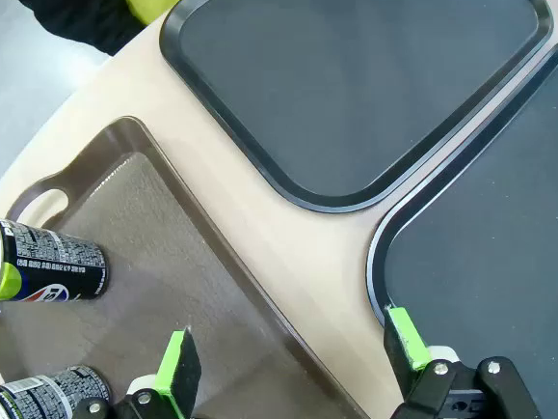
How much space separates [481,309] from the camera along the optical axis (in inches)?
8.54

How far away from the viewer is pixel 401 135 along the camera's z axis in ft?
0.80

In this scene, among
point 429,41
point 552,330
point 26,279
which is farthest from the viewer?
point 429,41

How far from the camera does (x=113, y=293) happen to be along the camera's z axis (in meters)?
0.26

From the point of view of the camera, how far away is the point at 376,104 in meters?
0.25

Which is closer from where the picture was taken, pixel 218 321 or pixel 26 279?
pixel 26 279

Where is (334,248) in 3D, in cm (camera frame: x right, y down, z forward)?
(3.9, 2.7, 24.1)

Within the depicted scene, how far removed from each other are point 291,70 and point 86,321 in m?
0.27

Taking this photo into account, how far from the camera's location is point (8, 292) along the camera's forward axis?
0.507 feet

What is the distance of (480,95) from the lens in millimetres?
241

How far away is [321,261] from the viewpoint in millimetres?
241

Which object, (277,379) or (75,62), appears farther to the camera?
(75,62)

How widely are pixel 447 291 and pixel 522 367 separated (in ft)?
0.32

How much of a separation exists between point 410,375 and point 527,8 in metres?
0.37

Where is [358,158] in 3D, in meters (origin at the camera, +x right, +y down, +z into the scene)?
(0.057, -0.037, 0.247)

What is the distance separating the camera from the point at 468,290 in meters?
0.22

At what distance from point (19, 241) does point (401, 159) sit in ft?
0.85

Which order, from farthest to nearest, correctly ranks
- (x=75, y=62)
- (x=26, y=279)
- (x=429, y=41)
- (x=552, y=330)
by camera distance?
(x=75, y=62) > (x=429, y=41) > (x=552, y=330) > (x=26, y=279)

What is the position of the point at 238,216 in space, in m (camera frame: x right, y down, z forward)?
(-0.030, 0.005, 0.254)

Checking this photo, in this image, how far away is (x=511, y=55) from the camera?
0.24m

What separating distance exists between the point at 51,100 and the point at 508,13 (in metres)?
1.48

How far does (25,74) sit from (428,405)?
5.856ft
